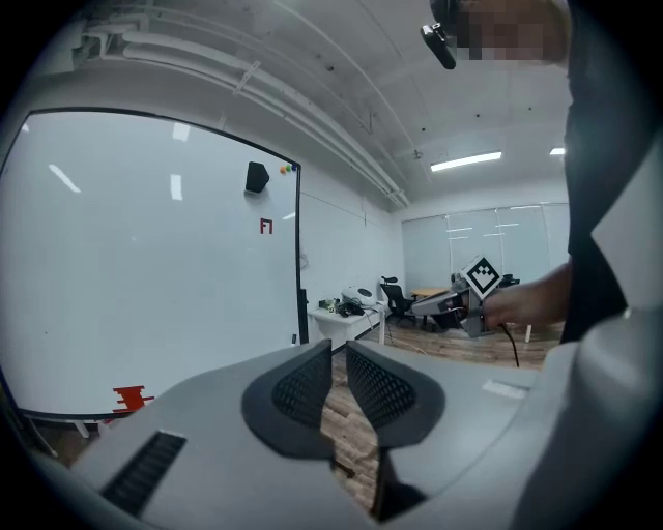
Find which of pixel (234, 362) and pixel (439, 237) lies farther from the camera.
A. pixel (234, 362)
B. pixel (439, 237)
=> B.
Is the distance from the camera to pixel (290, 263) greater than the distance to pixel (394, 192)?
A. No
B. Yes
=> A.
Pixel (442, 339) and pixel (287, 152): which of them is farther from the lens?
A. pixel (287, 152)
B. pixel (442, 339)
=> B.
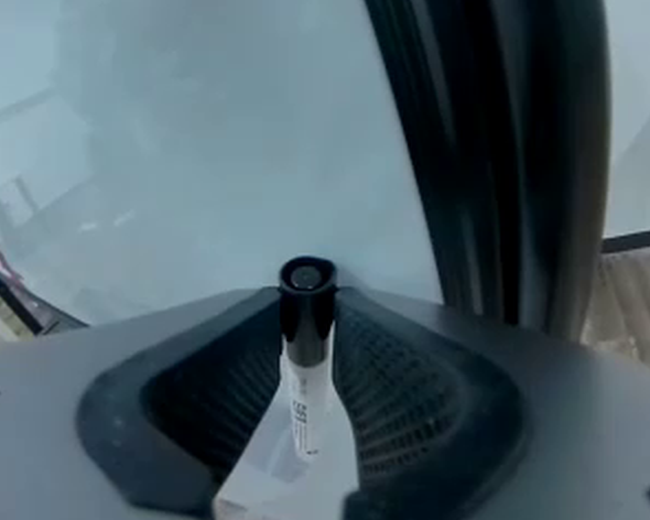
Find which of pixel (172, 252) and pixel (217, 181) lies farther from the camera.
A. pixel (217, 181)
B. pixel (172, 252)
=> B.
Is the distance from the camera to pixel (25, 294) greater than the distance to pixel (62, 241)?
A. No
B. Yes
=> B.
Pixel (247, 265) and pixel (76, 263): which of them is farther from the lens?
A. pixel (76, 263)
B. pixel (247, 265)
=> A.
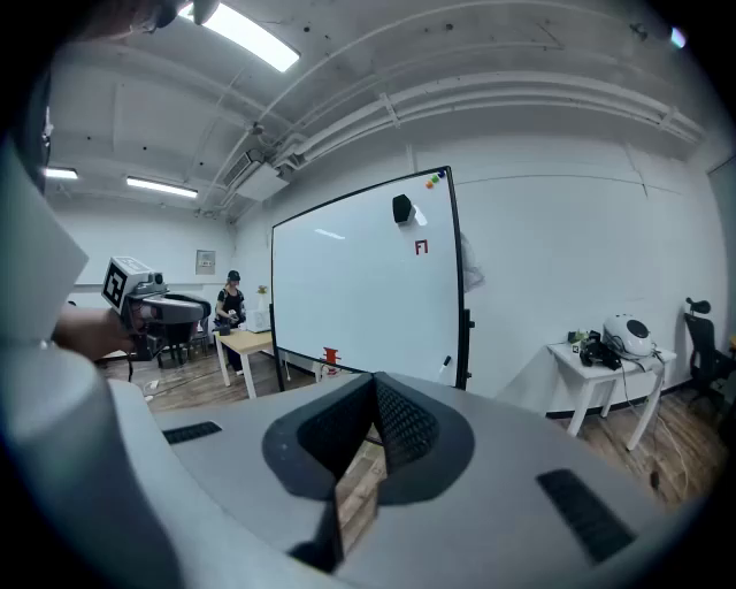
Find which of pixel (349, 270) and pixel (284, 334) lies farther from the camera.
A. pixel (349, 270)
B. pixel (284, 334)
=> B.
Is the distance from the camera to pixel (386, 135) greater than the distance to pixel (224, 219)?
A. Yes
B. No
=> B.
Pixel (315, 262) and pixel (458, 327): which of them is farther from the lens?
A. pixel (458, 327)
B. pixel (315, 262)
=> B.
